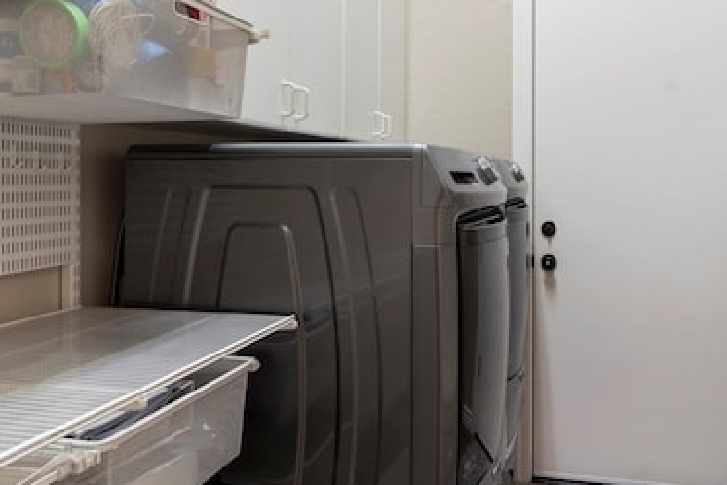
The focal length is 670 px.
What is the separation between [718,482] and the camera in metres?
2.61

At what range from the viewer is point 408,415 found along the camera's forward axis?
1.34 m

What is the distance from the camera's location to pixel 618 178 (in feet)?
8.65

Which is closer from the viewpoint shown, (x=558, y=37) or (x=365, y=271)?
(x=365, y=271)

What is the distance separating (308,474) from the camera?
1.41m

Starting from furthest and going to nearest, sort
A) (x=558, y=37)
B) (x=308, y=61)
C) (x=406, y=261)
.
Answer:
(x=558, y=37) → (x=308, y=61) → (x=406, y=261)

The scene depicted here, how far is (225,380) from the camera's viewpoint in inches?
43.0

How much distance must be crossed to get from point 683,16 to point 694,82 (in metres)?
0.27

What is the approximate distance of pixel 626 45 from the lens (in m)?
2.58

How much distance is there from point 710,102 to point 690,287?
74 cm

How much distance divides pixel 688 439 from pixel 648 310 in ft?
1.73

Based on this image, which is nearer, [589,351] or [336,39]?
[336,39]

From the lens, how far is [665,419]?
2.66 metres

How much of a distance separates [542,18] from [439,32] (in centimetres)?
45

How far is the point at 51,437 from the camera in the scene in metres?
0.72

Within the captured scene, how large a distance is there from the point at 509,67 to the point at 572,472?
1.70m

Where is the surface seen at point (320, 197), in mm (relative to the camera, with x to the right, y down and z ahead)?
(-84, -93, 1383)

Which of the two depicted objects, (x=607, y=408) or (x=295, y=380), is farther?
(x=607, y=408)

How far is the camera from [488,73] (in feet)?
9.23

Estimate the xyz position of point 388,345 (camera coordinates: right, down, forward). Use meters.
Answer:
(0.05, 0.20, 1.35)

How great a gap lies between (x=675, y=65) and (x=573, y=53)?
1.32 feet

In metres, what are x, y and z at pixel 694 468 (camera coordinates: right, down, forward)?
(1.31, 0.89, 2.64)

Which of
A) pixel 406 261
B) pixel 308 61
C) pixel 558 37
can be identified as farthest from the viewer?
pixel 558 37
